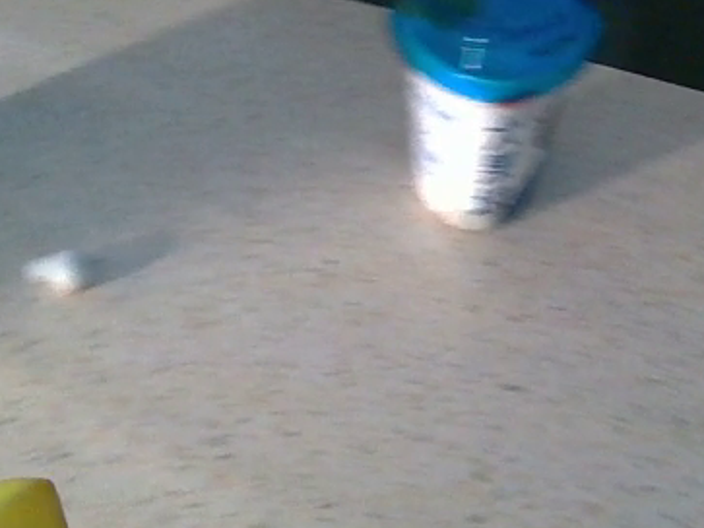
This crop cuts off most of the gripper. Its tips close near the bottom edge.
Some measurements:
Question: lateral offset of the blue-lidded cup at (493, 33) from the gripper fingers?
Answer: 1.0 inches to the right.

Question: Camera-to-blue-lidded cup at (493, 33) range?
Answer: 13.1 inches.

